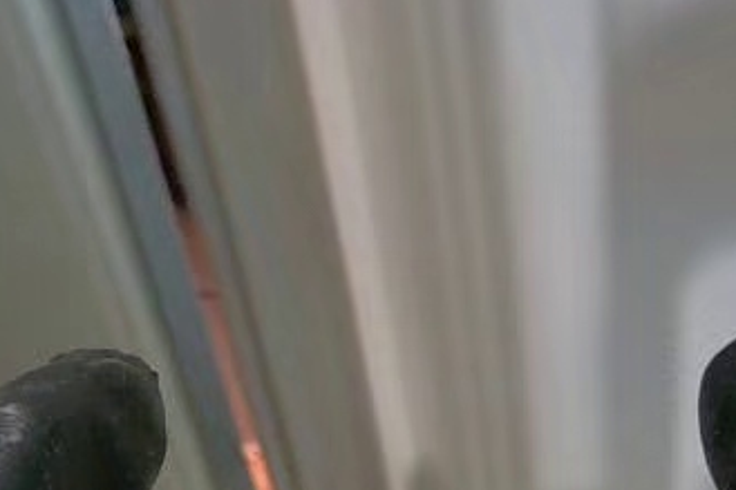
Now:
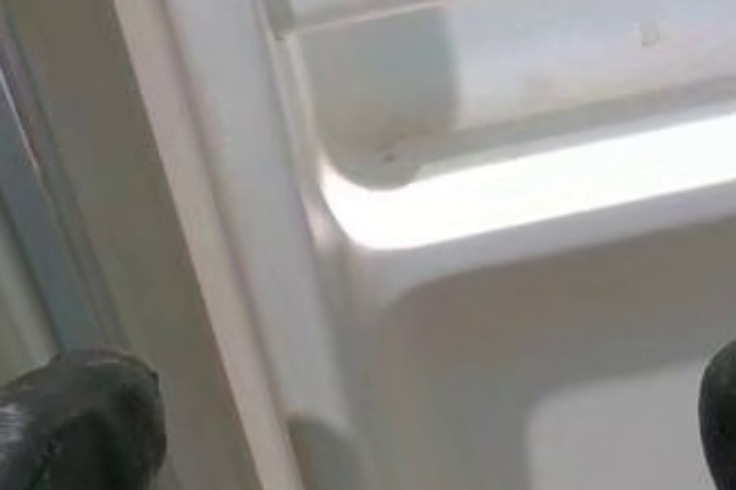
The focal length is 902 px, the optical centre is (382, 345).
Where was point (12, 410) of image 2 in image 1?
on the gripper
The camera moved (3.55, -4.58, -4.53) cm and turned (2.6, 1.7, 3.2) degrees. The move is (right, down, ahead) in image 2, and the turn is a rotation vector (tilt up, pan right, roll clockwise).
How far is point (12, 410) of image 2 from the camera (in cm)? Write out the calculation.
Match in image 1: it moves with the camera, so can't triangulate
Depth by eye ≈ 7.4 cm
